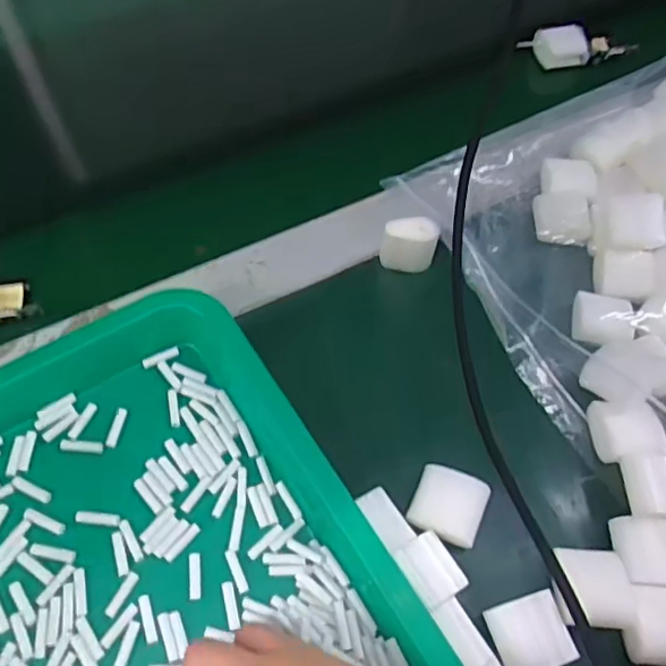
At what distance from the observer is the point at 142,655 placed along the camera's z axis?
307 millimetres

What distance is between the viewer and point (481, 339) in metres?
0.40

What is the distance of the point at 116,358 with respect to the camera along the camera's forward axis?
38.5 centimetres

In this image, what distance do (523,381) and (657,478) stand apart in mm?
92

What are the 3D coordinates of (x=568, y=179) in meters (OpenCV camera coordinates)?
(0.169, -0.110, 0.455)

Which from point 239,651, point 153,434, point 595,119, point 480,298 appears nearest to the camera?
point 239,651

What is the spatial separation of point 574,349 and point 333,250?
0.558 feet

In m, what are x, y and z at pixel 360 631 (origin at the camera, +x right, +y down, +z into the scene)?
(0.014, 0.146, 0.311)

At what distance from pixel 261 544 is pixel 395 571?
7.4cm

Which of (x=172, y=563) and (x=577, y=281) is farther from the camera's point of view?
(x=577, y=281)

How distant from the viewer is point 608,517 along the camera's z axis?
1.125 feet

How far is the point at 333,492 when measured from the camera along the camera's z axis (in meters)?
0.33

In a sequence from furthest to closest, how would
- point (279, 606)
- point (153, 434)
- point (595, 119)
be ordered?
point (595, 119) → point (153, 434) → point (279, 606)

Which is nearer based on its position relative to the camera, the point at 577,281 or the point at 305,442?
the point at 305,442

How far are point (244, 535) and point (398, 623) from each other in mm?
92

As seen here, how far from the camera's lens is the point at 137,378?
380mm

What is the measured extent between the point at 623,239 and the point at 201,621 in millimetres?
345

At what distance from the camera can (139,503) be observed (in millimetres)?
343

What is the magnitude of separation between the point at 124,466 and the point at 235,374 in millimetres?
80

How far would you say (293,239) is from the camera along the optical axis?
1.459ft

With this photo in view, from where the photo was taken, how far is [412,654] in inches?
11.67

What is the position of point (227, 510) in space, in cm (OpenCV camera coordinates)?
(-5.7, 9.6, 34.3)

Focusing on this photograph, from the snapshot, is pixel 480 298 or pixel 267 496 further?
pixel 480 298
